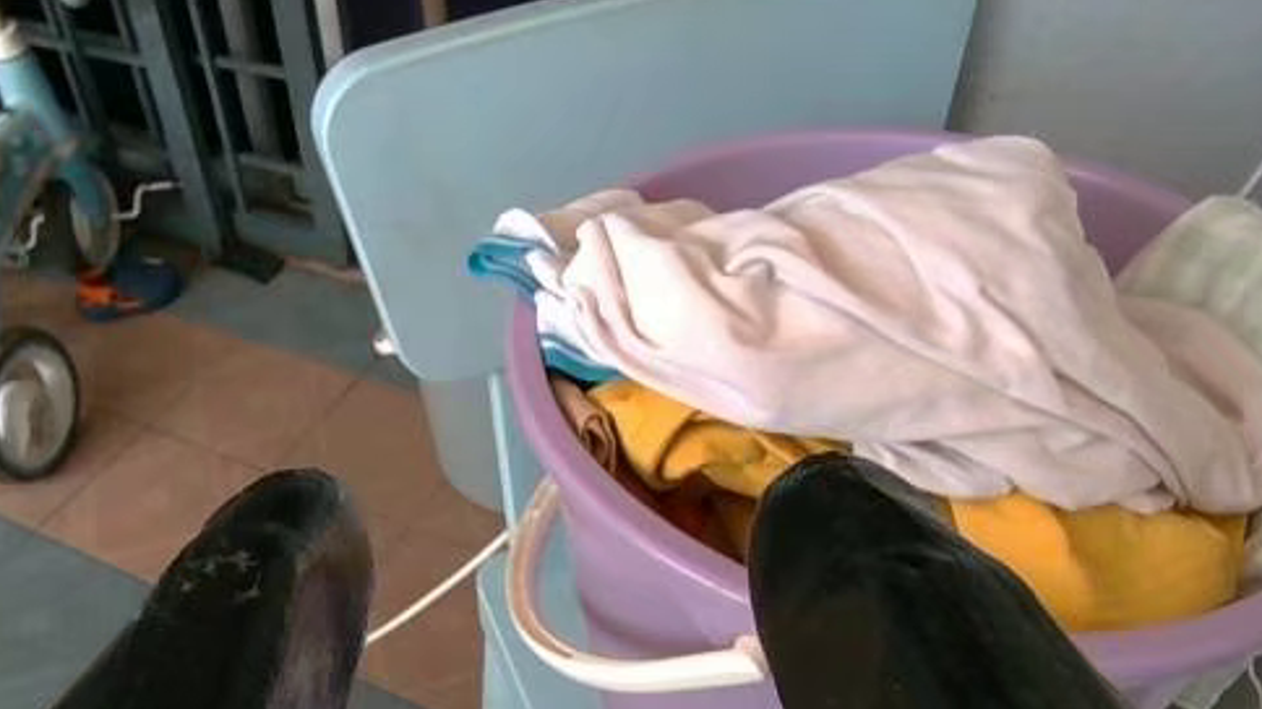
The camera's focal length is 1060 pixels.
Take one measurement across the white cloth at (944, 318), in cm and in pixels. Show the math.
Real span ~ 28.1 cm
Opposite edges: (535, 304), (1223, 329)
Span in pixels = sqrt((1223 - 535)**2 + (329 - 304)**2) = 688 px
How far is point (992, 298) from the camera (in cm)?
34.0
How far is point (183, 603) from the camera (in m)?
0.071
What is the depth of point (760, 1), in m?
0.544
